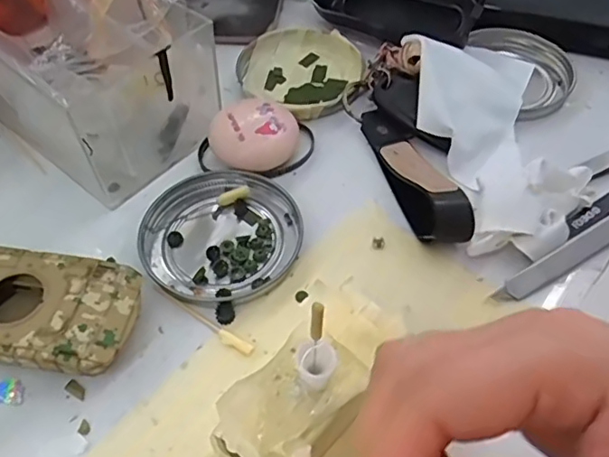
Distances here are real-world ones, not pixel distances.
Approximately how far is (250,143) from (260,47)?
106mm

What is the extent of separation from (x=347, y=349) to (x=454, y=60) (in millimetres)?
204

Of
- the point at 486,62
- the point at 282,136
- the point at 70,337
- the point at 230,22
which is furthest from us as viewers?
the point at 230,22

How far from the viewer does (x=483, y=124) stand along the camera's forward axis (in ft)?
1.068

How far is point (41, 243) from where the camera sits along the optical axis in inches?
11.49

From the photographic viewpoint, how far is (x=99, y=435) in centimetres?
23.3

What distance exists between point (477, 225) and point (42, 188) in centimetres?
23.1

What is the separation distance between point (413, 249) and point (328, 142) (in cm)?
8.7

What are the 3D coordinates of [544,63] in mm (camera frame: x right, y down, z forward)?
(157, -108, 375)

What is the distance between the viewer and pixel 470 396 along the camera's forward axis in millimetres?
138

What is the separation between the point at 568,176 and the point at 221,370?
0.643 ft

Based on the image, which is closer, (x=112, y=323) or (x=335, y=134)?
(x=112, y=323)

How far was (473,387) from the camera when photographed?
5.44 inches

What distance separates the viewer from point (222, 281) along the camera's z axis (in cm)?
27.7

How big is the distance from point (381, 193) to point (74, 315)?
164 mm

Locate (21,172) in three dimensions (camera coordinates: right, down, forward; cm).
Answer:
(-16.0, -3.2, 32.4)

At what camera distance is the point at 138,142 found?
0.313 meters

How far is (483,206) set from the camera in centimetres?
28.0

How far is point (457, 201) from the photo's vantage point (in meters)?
0.275

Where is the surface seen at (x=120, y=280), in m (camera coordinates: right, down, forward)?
(-0.081, 0.023, 0.254)

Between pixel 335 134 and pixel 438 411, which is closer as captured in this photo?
pixel 438 411

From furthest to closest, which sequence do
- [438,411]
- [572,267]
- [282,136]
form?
[282,136]
[572,267]
[438,411]

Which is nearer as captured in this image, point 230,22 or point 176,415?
point 176,415
